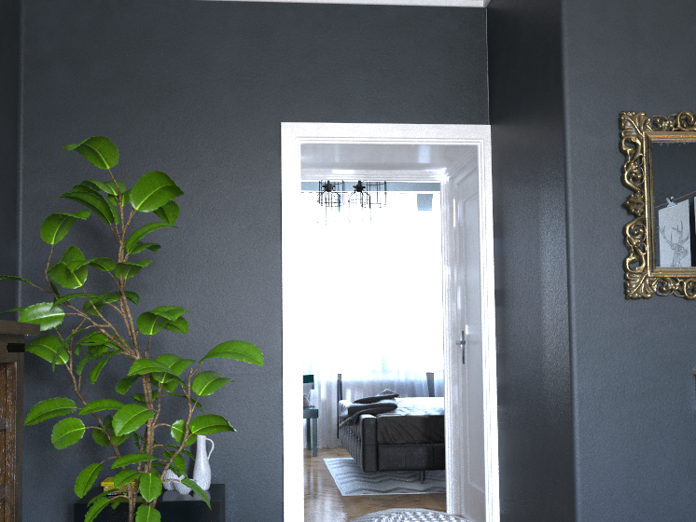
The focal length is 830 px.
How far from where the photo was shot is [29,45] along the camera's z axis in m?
4.38

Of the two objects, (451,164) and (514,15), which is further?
(451,164)

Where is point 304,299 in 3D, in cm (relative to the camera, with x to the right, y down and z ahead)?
(-47, 42, 892)

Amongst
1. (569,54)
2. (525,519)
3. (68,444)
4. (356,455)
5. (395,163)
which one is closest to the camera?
(68,444)

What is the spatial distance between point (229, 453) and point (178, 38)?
87.3 inches

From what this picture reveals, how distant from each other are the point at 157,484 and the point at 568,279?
71.2 inches

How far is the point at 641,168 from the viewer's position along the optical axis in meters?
3.40

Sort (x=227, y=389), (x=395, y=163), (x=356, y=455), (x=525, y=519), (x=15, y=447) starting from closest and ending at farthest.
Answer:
(x=15, y=447), (x=525, y=519), (x=227, y=389), (x=395, y=163), (x=356, y=455)

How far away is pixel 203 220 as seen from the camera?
437 cm

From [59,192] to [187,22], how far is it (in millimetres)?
1135

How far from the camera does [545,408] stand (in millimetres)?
3630

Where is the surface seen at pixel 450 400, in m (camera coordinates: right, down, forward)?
(0.66, 0.90, 5.32)

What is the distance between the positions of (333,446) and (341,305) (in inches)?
60.1

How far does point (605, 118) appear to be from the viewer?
3.45 metres

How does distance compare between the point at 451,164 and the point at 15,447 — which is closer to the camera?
the point at 15,447

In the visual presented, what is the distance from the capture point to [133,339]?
3222 mm

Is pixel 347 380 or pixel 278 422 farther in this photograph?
pixel 347 380

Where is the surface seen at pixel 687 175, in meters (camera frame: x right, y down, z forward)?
(1.39, -0.35, 3.43)

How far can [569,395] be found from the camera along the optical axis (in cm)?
334

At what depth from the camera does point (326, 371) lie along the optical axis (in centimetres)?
884

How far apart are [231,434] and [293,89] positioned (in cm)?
187

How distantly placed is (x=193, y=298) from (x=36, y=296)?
0.80m

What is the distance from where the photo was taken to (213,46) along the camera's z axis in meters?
4.48
